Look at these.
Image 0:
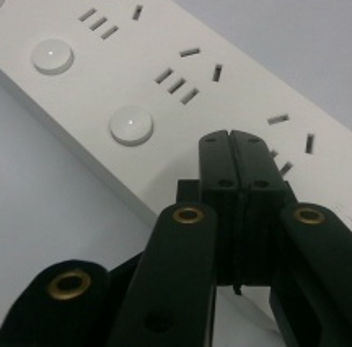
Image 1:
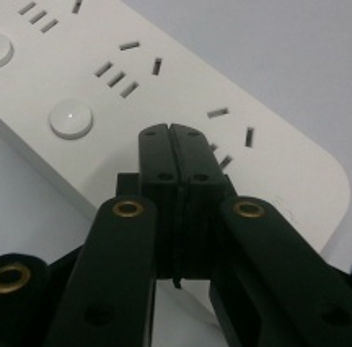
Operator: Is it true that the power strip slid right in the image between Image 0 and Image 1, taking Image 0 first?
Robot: no
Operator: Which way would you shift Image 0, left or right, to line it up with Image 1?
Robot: left
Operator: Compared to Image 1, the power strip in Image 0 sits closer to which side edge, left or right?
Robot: right
